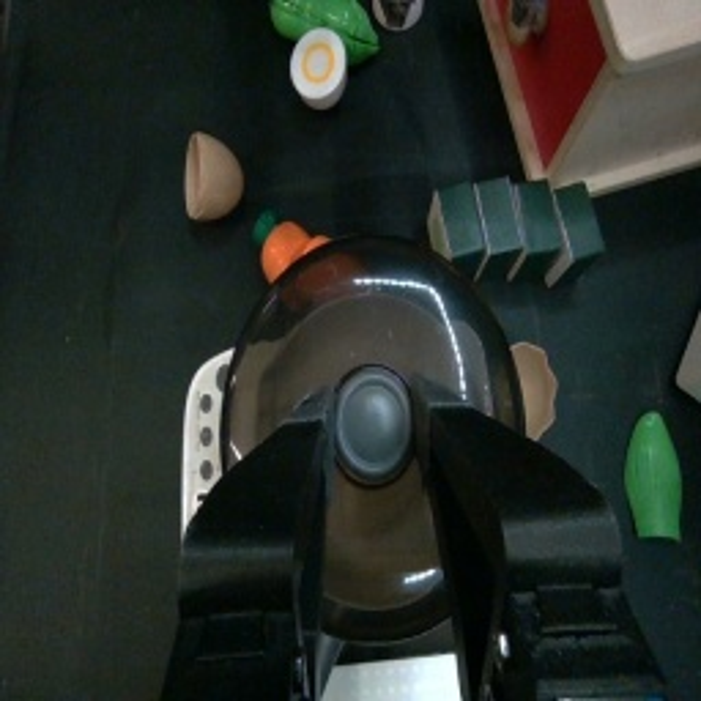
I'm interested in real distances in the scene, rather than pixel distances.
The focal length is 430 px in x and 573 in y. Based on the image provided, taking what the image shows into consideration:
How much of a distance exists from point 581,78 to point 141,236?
0.28m

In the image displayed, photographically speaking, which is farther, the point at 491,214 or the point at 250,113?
the point at 250,113

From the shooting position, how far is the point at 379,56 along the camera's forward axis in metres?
0.32

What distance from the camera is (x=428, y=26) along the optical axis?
0.33m

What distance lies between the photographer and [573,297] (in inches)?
10.98

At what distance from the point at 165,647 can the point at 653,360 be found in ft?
1.07

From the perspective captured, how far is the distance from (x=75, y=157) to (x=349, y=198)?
0.20 m

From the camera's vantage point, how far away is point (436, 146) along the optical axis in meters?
0.31

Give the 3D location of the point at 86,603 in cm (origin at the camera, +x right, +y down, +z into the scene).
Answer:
(-15.9, 11.4, 25.3)

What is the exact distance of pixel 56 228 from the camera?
0.30m

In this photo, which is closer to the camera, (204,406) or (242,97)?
(204,406)

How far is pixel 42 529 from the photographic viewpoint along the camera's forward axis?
26.2 centimetres

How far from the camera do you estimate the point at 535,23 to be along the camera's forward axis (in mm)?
261

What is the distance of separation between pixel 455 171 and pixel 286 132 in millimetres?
123

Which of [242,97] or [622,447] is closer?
[622,447]

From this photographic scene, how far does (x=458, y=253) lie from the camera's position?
25.1 cm

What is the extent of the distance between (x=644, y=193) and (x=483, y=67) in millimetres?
132

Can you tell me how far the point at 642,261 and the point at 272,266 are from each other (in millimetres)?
243

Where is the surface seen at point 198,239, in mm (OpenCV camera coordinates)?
(-107, -56, 296)

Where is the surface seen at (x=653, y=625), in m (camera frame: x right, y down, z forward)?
(0.168, 0.116, 0.238)

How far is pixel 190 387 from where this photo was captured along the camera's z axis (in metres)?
0.28
